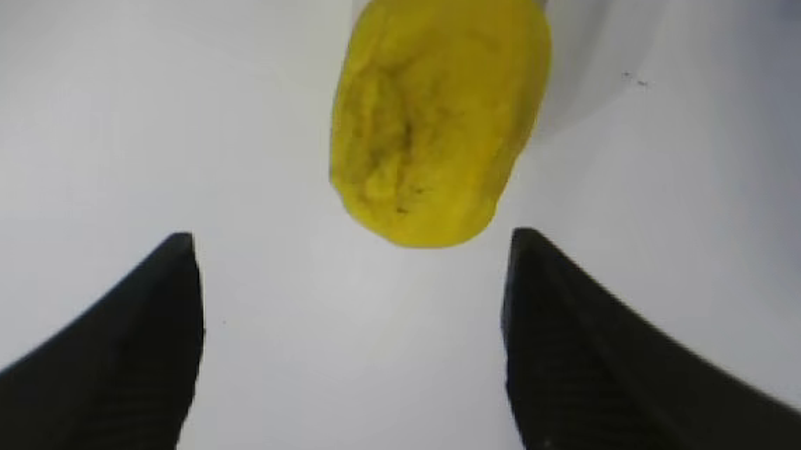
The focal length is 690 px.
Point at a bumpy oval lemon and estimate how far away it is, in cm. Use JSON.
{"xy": [443, 76], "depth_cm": 14.4}
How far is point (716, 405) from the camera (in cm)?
7.0
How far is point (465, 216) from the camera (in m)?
0.156
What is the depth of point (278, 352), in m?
0.231
